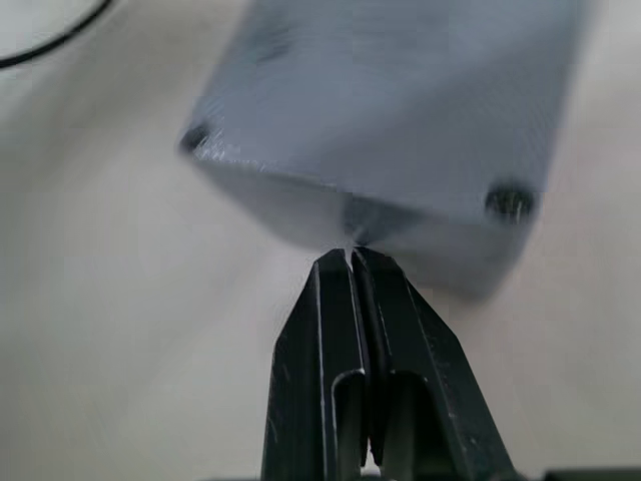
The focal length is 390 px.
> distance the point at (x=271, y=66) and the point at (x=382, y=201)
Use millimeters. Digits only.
39
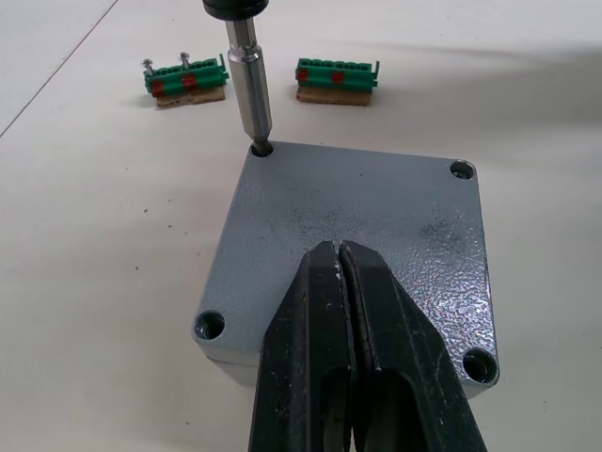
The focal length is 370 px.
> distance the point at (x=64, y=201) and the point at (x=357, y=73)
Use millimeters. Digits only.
158
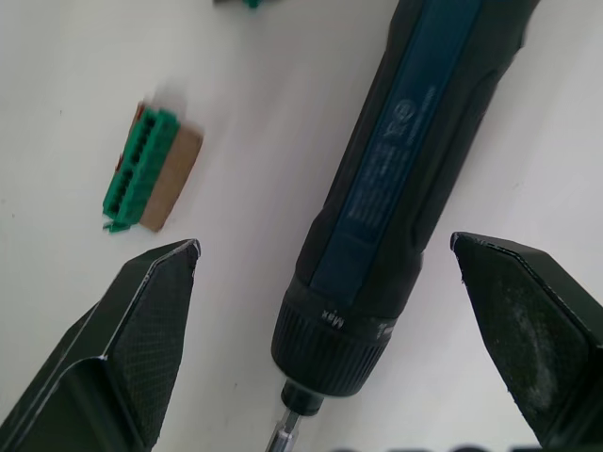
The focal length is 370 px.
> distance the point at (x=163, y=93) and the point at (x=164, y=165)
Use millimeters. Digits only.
29
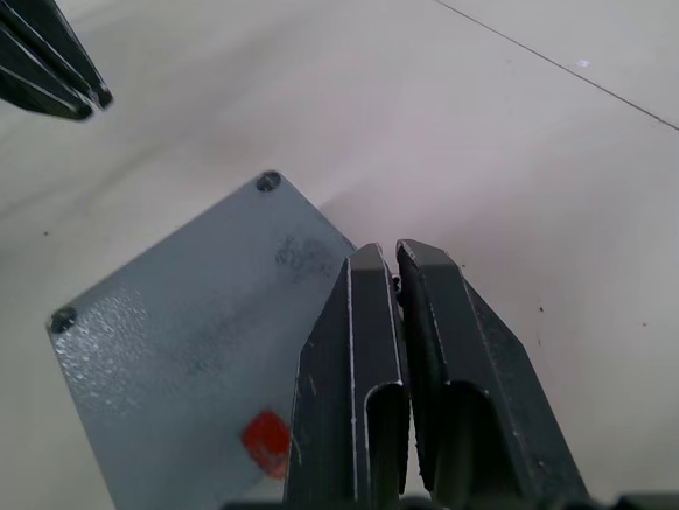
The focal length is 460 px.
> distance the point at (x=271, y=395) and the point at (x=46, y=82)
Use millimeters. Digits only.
87
